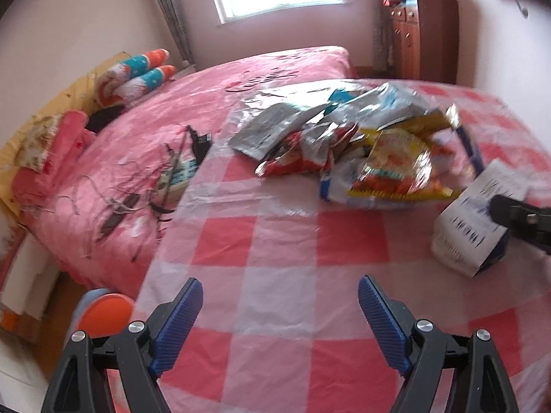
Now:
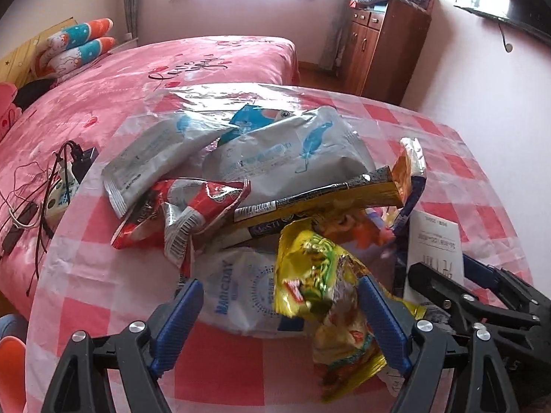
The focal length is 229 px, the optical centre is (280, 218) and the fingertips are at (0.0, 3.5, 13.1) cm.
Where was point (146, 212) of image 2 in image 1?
[284, 150]
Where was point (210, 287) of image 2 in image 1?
[344, 178]
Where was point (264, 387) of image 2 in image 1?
[388, 247]
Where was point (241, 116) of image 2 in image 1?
[335, 96]
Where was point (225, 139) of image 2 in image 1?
[329, 110]
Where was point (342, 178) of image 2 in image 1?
[412, 115]
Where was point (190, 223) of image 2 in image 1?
[328, 139]
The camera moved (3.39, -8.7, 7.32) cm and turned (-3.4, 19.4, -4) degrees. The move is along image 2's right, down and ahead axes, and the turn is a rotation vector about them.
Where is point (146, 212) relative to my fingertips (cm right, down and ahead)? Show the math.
Same point in image 1: (284, 150)
Lens distortion: noticeable, but triangulation still works here
Corrected for the turn = (284, 150) rotated by (3.4, -19.4, 4) degrees = (209, 129)
Parallax in y = 129 - 212 = -83 px
Pixels from centre = 129 - 218 = -89 px
Depth = (focal length * move down - pixels from centre * move ahead) / parallax = (229 * (-8.7) - (-89) * 7.32) / (-83) = (-1992.3 - (-651.48)) / (-83) = -1340.82 / (-83) = 16.2 cm
Right of the camera ~ -10.8 cm
Down from the camera ~ -0.5 cm
Offset = (right, down, depth) - fingertips = (-10.8, -0.5, 16.2) - (0.0, 3.5, 13.1) = (-10.8, -4.0, 3.1) cm
Is that point where the fingertips would close? no
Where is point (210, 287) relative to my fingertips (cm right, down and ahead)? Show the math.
Same point in image 1: (344, 178)
Lens distortion: small
Corrected for the turn = (344, 178) rotated by (3.4, -19.4, 4) degrees = (268, 167)
Parallax in y = 167 - 287 = -120 px
Pixels from centre = 167 - 218 = -51 px
Depth = (focal length * move down - pixels from centre * move ahead) / parallax = (229 * (-8.7) - (-51) * 7.32) / (-120) = (-1992.3 - (-373.32)) / (-120) = -1618.98 / (-120) = 13.5 cm
Right of the camera ~ -4.4 cm
Down from the camera ~ 4.3 cm
Offset = (right, down, depth) - fingertips = (-4.4, 4.3, 13.5) - (0.0, 3.5, 13.1) = (-4.4, 0.8, 0.4) cm
Is that point where the fingertips would close? maybe
